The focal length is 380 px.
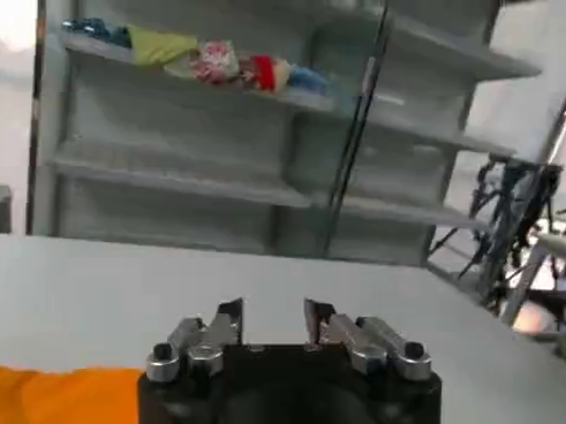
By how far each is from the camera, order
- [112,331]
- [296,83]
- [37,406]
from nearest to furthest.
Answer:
1. [37,406]
2. [112,331]
3. [296,83]

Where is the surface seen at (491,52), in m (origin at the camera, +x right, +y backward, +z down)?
(0.826, -1.580, -0.635)

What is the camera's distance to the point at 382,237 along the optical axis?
180.9 cm

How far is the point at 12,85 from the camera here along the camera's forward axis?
1.453m

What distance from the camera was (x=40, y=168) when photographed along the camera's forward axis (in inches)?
41.29

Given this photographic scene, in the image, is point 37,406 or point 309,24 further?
point 309,24

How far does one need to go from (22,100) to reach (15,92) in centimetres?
3.8

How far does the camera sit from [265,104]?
162.3cm

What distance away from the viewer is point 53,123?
47.07 inches

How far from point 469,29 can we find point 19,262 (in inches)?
74.59

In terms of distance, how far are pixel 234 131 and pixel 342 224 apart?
609mm

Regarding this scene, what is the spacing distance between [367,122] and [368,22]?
0.325 metres

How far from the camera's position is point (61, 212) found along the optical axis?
1.449 meters

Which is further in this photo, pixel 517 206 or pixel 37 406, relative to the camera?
pixel 517 206

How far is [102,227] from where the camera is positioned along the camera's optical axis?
151.9cm

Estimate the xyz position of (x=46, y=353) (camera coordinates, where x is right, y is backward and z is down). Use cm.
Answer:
(-20.8, -31.5, 12.4)

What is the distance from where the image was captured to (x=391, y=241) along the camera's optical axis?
185.3cm

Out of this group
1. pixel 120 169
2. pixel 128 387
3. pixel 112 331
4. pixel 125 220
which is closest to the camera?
pixel 128 387

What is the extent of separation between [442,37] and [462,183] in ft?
3.210

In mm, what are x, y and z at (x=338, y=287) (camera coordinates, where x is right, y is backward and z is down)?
(85, -603, 118)

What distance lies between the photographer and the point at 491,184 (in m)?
2.125

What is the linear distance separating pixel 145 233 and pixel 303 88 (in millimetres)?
876

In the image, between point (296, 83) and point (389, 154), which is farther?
point (389, 154)
